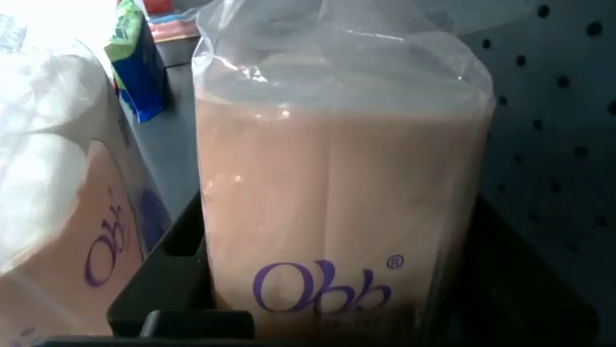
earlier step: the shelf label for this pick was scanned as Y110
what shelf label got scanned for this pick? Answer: the shelf label scanned was Y110.
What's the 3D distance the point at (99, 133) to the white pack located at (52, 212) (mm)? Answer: ~59 millimetres
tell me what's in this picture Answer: a close-up of a peach and white plastic-wrapped package with purple obb lettering, with a similar package on the left, a small green and blue box behind, and a dark surface with black dots on the right.
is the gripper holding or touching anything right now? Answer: it seems to have a plastic-wrapped peach and white package with purple lettering between its black fingers.
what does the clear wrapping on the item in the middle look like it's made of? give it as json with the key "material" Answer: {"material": "plastic"}
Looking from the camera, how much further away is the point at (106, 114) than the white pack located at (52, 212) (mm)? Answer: The point at (106, 114) sits 57 millimetres further back.
